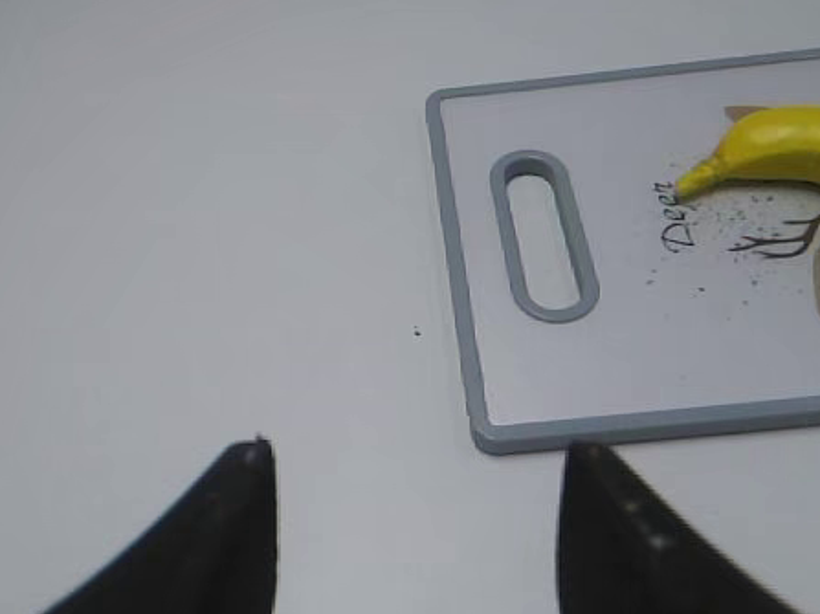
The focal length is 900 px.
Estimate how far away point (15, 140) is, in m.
0.512
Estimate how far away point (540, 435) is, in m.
0.369
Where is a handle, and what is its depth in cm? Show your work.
Position in the image: (529, 162)
Opposite edges: (503, 247), (583, 226)
Apparent size = √((583 − 503)² + (247 − 226)²) = 83 px
Real size ≈ 4.0 cm
Depth = focal length × real size / apparent size = 900 × 4.0 / 83 = 43.4 cm
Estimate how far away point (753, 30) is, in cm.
52.6
